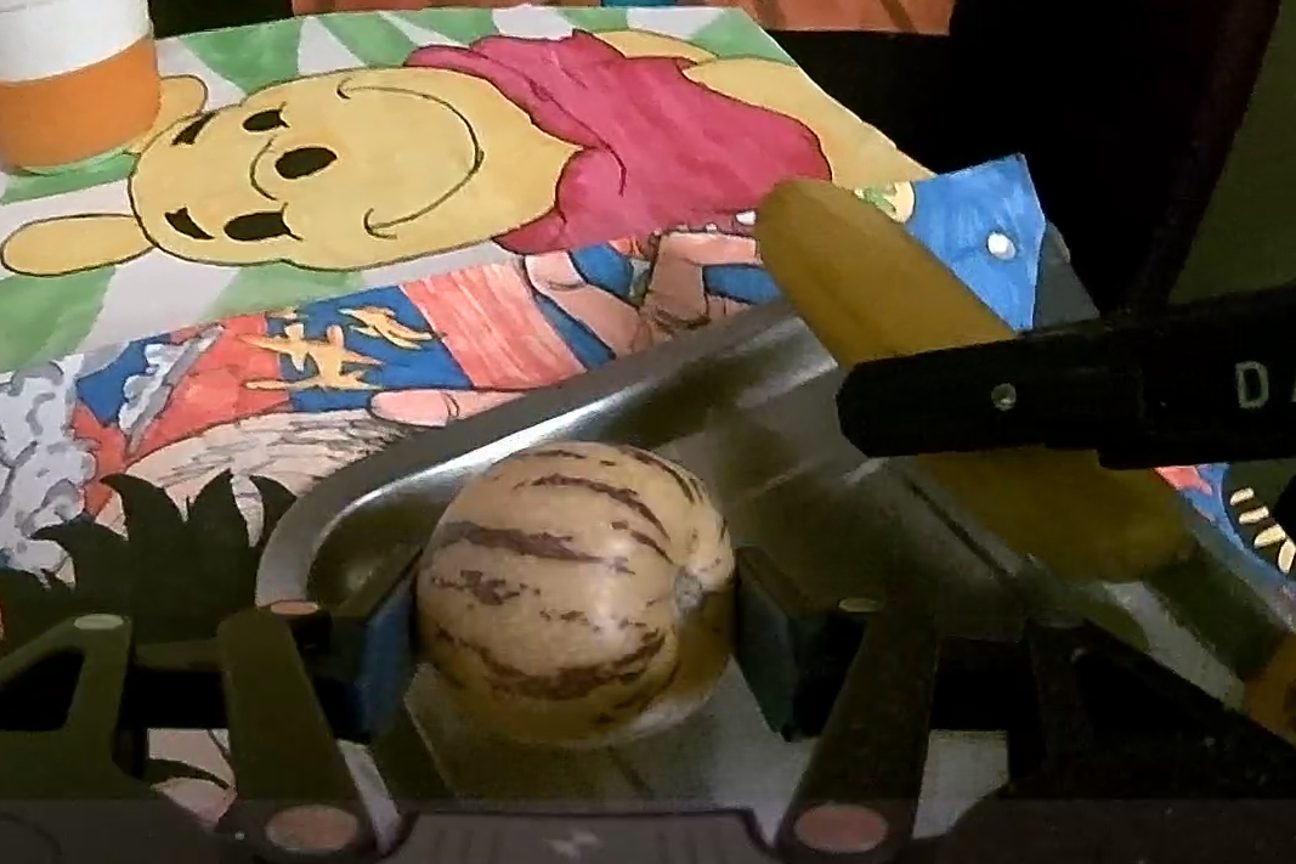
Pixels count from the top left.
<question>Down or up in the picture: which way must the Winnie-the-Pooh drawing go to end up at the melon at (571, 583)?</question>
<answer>down</answer>
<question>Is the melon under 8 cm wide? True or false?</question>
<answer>true</answer>
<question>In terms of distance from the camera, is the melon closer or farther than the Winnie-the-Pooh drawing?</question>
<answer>closer</answer>
